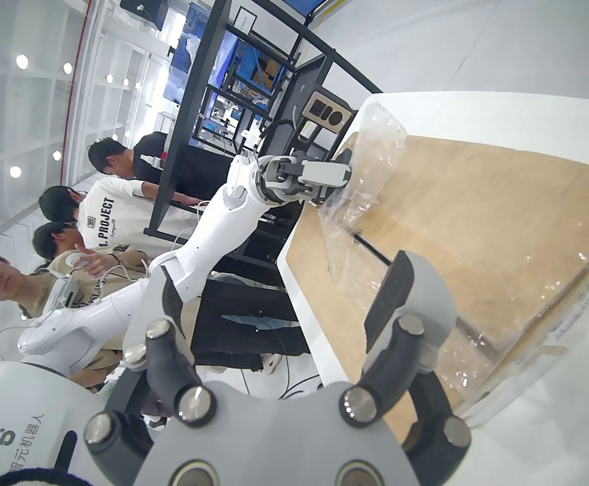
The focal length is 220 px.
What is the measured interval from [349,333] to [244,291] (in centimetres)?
86.2

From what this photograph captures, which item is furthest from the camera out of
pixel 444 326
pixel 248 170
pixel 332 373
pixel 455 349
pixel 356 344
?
pixel 332 373

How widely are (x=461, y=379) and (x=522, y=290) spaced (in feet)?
0.239

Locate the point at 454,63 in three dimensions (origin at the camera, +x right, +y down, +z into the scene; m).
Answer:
(0.906, -0.989, 1.064)

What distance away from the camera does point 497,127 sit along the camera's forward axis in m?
0.298

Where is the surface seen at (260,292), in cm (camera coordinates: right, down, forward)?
(-13.2, 23.5, 109.1)

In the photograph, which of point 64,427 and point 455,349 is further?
point 64,427

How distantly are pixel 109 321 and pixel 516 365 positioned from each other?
0.638m

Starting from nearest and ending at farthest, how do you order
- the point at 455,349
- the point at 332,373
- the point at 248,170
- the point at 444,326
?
the point at 444,326, the point at 455,349, the point at 248,170, the point at 332,373

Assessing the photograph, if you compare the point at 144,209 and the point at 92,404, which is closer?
the point at 92,404

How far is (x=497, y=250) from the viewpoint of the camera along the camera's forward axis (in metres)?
0.136

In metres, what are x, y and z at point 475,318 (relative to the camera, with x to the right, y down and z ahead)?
(0.113, 0.043, 0.127)

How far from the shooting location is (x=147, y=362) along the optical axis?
71 mm

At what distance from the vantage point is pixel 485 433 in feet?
0.754

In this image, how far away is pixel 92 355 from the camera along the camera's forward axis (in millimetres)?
464

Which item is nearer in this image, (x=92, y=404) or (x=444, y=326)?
(x=444, y=326)

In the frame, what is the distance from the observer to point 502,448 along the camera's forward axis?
21.1 cm

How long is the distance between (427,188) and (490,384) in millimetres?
160

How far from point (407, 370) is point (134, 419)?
0.084 meters

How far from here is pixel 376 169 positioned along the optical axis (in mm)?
257

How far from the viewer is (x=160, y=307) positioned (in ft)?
0.281

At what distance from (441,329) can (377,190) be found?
0.206m

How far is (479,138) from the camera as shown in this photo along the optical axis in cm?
31.9
